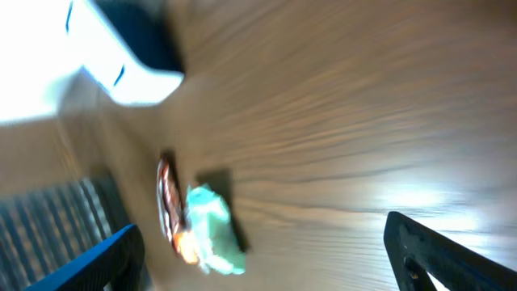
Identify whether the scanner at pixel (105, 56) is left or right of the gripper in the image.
left
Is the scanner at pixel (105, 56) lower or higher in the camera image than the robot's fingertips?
higher
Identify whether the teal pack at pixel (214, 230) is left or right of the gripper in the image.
left
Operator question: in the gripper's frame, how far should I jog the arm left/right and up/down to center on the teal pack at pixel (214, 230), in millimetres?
left 52 mm, down 159 mm
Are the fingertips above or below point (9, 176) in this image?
below
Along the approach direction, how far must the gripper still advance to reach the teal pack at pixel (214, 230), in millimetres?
176 mm
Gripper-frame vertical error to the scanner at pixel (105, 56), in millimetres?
up 39 mm
